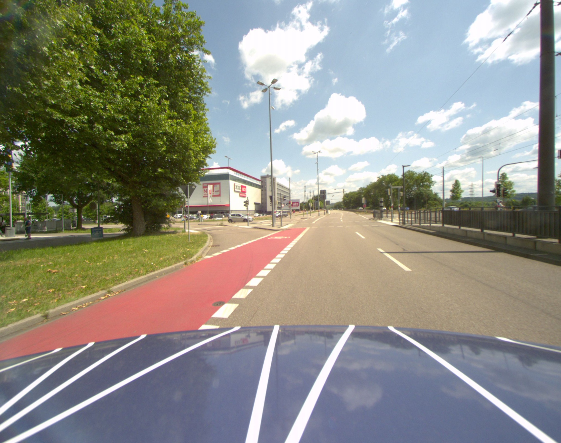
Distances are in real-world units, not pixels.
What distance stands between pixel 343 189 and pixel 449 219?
4470 centimetres

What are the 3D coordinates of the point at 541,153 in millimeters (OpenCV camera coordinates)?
(7484, -1962, 6447)

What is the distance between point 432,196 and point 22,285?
288ft

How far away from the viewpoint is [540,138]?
21.1 feet

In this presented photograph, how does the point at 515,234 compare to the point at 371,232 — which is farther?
the point at 371,232

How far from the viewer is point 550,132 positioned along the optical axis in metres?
6.37

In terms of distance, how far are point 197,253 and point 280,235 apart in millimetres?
7565

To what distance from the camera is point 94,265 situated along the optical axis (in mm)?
6415

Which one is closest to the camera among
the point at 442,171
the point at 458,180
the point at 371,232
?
the point at 371,232

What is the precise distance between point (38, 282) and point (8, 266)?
136 inches

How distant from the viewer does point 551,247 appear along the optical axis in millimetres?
6047

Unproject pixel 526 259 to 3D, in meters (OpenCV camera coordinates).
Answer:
(6.49, 1.01, 6.02)

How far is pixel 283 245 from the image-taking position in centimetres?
1067

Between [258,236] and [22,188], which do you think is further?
[22,188]

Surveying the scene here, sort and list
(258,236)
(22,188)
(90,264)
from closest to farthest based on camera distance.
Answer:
1. (90,264)
2. (258,236)
3. (22,188)

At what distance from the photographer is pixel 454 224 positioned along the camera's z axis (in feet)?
33.8

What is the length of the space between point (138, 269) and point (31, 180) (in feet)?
112

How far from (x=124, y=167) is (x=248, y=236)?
11.7m

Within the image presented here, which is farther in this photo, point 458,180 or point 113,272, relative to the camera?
point 458,180

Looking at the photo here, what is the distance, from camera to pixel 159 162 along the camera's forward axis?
1467cm

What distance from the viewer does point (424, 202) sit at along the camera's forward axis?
74099 mm

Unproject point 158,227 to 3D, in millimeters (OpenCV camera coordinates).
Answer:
(-8695, 452, 15691)

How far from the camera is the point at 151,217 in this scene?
15615 millimetres
